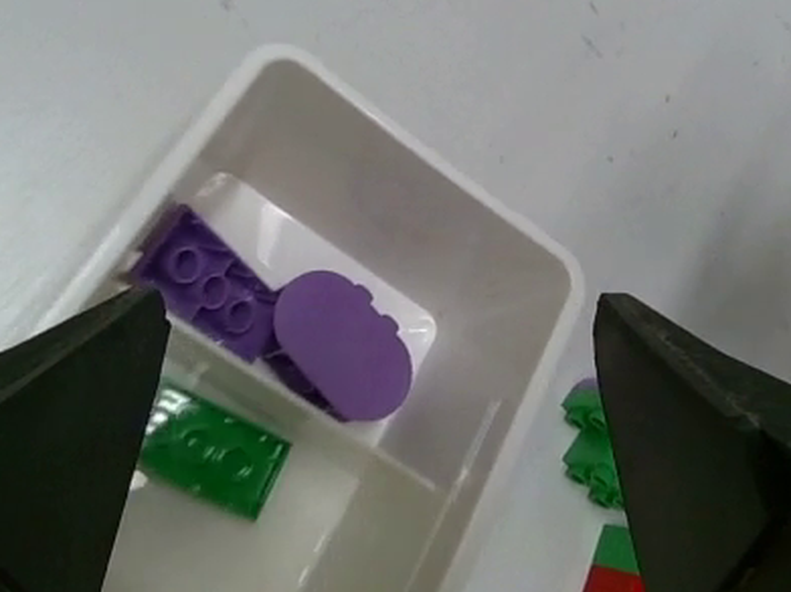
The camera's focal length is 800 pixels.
If fog creeps into the image from the top edge, which of the green brick at pixel column 613, row 550 or the purple lego at pixel column 344, row 358 is swallowed first?
(A) the purple lego
(B) the green brick
=> (A)
With only leftward moves allowed in the camera's view, which of the green brick at pixel column 613, row 550 or the purple lego at pixel column 344, row 358 should be moved to close the gap between them?
(A) the purple lego
(B) the green brick
=> (B)
If fog creeps into the image from the bottom edge, which of the green lego at pixel column 201, row 449 or the purple lego at pixel column 344, row 358 is swallowed first?
(A) the green lego
(B) the purple lego
=> (A)
If a scanner read the photo column by column starting from the right, which would it reach first: the green brick at pixel column 613, row 550 or the green lego at pixel column 201, row 449?
(A) the green brick
(B) the green lego
=> (A)
Which of the green lego at pixel column 201, row 449 or the green brick at pixel column 613, row 550 leaves more empty space between itself and the top of the image?
(A) the green lego
(B) the green brick
=> (B)
If the arm slides the green lego at pixel column 201, row 449 to the left in the image, does that move it toward or away from the purple lego at pixel column 344, row 358?
(A) toward
(B) away from
=> (B)
